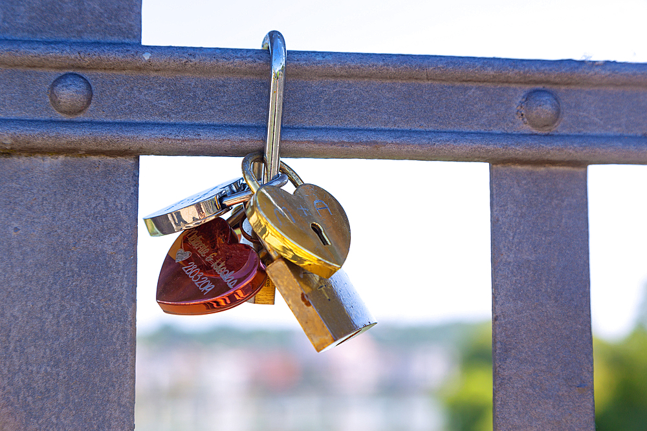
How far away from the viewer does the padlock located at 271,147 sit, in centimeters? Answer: The padlock located at 271,147 sits 34.5 cm from the camera.
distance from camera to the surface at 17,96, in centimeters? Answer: From where the picture was taken, the surface at 17,96 is about 34.7 cm away.
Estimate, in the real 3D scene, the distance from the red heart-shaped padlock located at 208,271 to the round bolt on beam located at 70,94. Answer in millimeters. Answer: The distance separating the red heart-shaped padlock located at 208,271 and the round bolt on beam located at 70,94 is roughly 104 mm.
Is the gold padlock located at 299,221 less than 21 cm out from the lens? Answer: Nope
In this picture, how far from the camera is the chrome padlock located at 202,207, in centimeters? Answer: The distance between the lens and the chrome padlock located at 202,207 is 34.2 cm.
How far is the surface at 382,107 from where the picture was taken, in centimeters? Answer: The camera sees the surface at 382,107 at a depth of 36.7 cm.
